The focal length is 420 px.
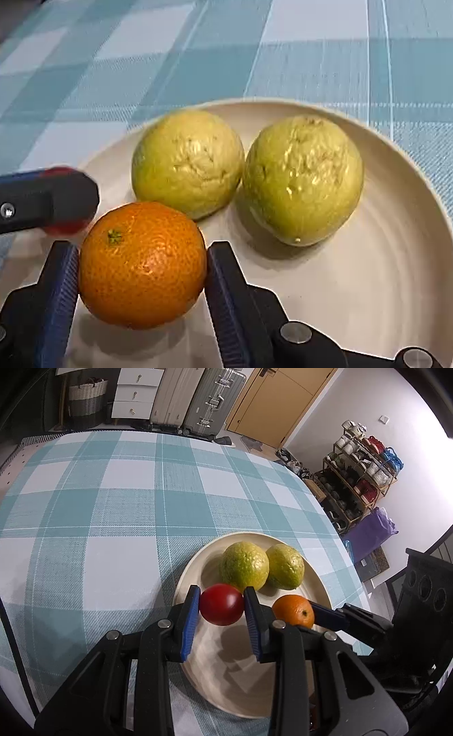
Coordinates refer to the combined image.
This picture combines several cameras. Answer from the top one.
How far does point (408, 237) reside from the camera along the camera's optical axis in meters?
0.154

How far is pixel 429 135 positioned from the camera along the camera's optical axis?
7.57 inches

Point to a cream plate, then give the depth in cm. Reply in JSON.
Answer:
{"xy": [420, 282], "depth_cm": 14.2}

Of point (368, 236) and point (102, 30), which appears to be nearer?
point (368, 236)

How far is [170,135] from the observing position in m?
0.171

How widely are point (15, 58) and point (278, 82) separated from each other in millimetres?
311

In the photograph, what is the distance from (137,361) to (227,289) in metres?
0.081

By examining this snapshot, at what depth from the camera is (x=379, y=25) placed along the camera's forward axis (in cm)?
25.5

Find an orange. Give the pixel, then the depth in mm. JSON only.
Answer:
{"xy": [142, 263], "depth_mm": 112}

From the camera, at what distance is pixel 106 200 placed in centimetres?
21.1

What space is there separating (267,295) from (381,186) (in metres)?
0.090

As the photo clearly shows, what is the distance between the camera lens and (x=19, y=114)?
0.319 metres

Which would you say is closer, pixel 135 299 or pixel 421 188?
pixel 135 299

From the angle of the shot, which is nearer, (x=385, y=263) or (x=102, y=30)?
(x=385, y=263)

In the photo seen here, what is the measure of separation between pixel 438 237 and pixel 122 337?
0.133 metres

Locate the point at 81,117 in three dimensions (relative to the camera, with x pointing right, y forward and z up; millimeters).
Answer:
(-104, 287, 48)

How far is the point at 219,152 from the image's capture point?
17.0 centimetres

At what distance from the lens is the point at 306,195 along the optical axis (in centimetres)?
14.3

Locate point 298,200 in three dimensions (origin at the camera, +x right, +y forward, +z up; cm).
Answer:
(2.5, 14.3, -0.6)
